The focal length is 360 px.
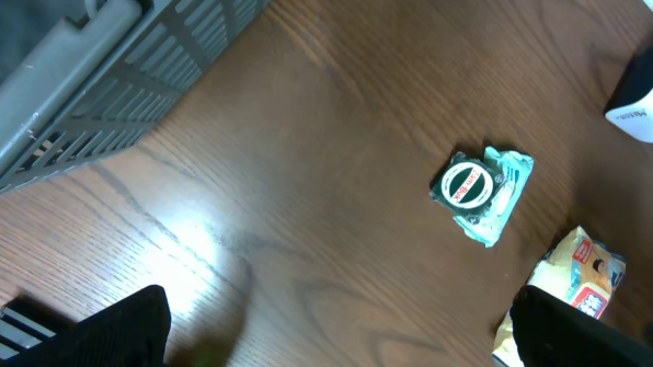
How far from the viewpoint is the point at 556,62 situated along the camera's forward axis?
0.448 m

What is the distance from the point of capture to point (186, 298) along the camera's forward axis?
402 millimetres

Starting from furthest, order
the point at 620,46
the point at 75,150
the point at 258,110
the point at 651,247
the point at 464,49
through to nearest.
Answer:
the point at 651,247 → the point at 620,46 → the point at 464,49 → the point at 258,110 → the point at 75,150

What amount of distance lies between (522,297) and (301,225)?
33.7cm

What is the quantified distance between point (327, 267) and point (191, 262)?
153 millimetres

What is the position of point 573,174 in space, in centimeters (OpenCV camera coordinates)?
(33.6, -1.2, 46.9)

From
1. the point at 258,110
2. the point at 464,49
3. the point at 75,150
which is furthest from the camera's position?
the point at 464,49

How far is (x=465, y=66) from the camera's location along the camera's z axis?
42.7 cm

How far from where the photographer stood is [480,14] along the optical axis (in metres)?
0.425

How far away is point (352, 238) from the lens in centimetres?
42.6

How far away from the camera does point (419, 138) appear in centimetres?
42.7

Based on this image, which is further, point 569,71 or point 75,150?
point 569,71

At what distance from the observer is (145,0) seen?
0.152 meters

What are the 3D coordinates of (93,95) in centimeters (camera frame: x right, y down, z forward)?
(-11.1, -4.2, 17.2)

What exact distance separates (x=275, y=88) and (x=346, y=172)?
12.4cm

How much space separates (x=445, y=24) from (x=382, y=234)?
0.865ft

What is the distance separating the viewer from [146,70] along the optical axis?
0.679ft

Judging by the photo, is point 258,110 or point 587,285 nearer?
point 258,110

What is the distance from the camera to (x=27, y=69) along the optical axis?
13.8cm

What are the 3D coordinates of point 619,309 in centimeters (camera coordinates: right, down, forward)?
(43.1, 18.5, 50.4)

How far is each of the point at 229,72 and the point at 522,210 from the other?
1.320 feet

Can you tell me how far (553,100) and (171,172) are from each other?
1.572 feet

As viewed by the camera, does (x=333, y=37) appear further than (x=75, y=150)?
Yes
